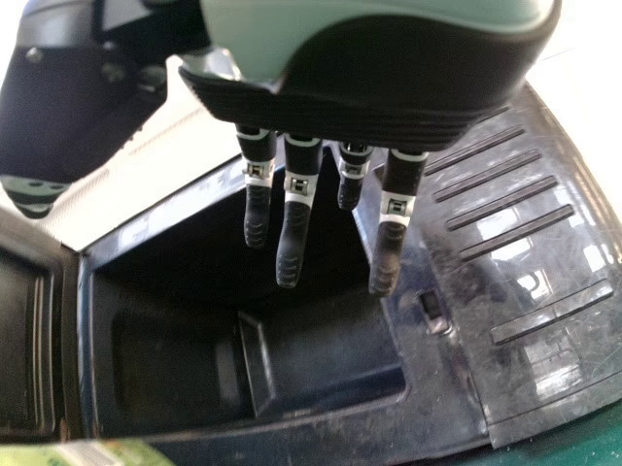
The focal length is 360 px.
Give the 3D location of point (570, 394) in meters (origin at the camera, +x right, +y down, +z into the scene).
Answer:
(0.096, 0.070, 0.121)

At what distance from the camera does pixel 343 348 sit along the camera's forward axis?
1.629 feet

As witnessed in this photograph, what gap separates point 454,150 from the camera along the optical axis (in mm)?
187

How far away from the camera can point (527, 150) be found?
17.2cm

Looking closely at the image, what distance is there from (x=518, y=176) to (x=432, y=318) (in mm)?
87

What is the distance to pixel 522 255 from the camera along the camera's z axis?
0.507 feet

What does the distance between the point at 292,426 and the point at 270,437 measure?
0.017 m

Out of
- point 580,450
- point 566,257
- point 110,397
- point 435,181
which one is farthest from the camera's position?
point 110,397

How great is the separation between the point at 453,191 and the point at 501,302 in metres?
0.061

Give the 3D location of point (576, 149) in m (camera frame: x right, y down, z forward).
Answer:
(0.124, -0.040, 0.162)

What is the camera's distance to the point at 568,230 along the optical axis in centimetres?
15.0

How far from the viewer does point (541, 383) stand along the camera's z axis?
0.129 m

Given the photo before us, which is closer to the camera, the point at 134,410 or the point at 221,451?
the point at 221,451

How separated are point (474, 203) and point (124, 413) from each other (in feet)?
1.041

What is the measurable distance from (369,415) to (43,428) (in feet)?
0.802

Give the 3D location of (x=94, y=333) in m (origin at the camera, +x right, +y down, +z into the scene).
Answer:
(-0.215, 0.096, 0.272)

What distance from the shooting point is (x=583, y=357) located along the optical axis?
0.410ft

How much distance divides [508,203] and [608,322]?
0.073 meters

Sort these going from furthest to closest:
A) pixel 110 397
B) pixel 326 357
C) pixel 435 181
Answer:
1. pixel 326 357
2. pixel 110 397
3. pixel 435 181

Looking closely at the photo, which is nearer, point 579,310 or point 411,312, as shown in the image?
point 579,310

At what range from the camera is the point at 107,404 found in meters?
0.246

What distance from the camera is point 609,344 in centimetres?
12.2

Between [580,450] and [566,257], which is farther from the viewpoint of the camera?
[566,257]
